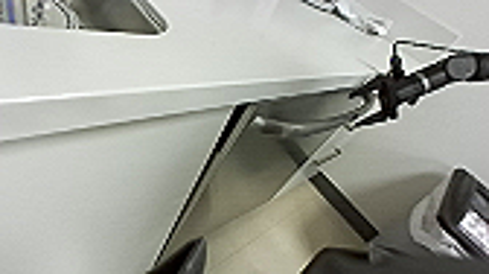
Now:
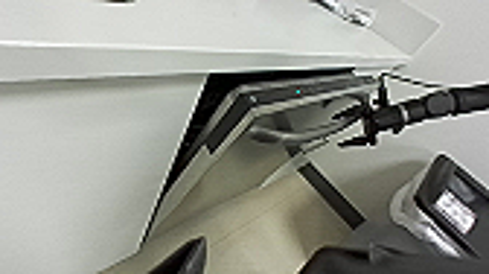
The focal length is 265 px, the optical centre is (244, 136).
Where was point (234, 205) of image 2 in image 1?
[245, 217]
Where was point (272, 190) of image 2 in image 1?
[283, 202]
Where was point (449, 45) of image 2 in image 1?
hidden
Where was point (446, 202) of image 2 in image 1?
[471, 223]
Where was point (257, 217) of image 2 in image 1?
[269, 228]
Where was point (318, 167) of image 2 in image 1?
[329, 177]
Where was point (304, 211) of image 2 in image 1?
[315, 222]
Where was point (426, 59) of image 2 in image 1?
hidden
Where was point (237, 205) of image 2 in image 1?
[248, 217]
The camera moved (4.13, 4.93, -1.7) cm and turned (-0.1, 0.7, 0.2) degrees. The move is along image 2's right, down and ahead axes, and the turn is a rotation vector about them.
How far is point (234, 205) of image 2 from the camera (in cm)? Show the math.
Same point in image 1: (245, 217)
Lens distortion: small
Corrected for the turn = (245, 217) rotated by (0.1, -0.7, -0.2) degrees = (242, 216)
Shift in y = 216 - 205 = 11 px
Pixels from centre = 216 - 136 = 80 px
Depth = (focal length · move down - pixels from centre · move ahead) / shift = (265 · 4.93 - 80 · (-1.7)) / 11 = (1306.45 - (-136)) / 11 = 1442.45 / 11 = 131.1 cm
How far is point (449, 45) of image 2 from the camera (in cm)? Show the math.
Same point in image 1: hidden, so can't triangulate
Depth ≈ 109.9 cm
